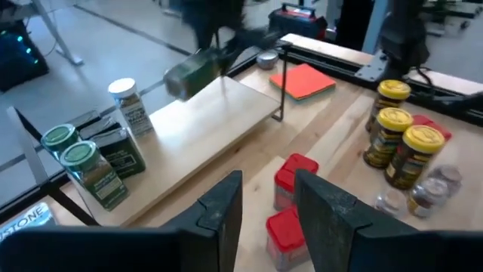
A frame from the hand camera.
> fingertips to the green-lidded jar at x=91, y=170, forward component along the tool axis only?
A) 332 mm
B) 109 mm
C) 190 mm
D) 62 mm
C)
> What direction, left or right, puts the gripper in line with the green-lidded jar at x=91, y=170?
A) right
B) left
B)
